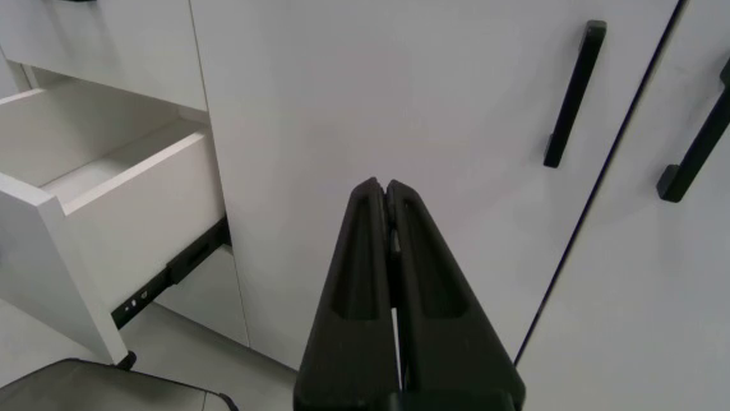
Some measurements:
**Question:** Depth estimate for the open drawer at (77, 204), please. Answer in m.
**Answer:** about 0.383 metres

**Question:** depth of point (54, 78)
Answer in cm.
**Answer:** about 61.1 centimetres

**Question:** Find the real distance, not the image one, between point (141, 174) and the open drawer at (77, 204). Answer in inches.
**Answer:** about 2.7 inches

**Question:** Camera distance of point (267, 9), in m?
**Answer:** about 0.367 metres

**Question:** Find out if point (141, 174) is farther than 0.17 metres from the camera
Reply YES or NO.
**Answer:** YES

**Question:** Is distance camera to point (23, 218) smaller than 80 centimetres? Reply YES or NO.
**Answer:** YES

